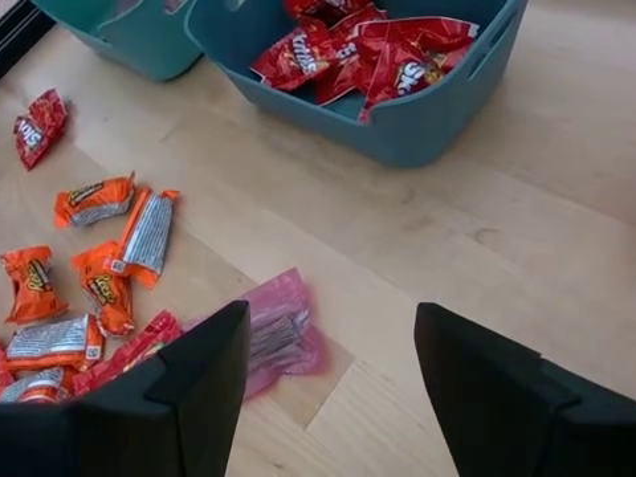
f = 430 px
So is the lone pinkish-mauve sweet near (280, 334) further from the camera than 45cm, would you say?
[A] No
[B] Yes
[A]
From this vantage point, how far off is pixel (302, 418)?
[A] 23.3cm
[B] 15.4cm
[A]
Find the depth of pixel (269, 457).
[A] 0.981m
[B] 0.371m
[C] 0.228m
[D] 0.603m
[C]
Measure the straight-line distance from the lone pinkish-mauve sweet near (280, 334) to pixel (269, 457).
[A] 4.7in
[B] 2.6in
[B]
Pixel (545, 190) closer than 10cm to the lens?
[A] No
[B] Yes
[A]
